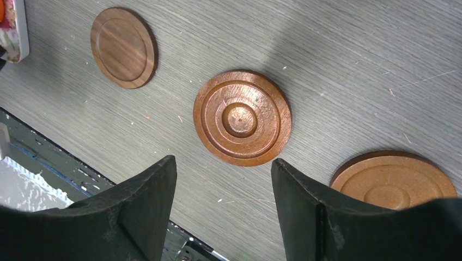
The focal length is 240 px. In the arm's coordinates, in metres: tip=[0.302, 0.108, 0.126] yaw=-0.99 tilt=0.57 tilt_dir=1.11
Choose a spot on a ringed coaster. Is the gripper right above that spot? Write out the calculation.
Ringed coaster: pixel (241, 113)
Going straight down, the gripper lands at: (257, 113)
Error right in the image ≈ -0.017 m
Error up in the image ≈ -0.004 m
Image right, in the arm's axes = (cos(yaw), sin(yaw)) = (cos(-0.99), sin(-0.99)) = (0.549, -0.836)
Image up, in the arm's axes = (-sin(yaw), cos(yaw)) = (0.836, 0.549)
Move = error right × image right + error up × image up = -0.017 × (0.549, -0.836) + (-0.004) × (0.836, 0.549) = (-0.013, 0.012) m
Target = tip + move = (0.302, 0.108) + (-0.013, 0.012) = (0.289, 0.120) m
Distance to move = √((-0.013)² + 0.012²) = 0.018 m
Lined up (within 0.02 m)? 0.018 < 0.02, so yes
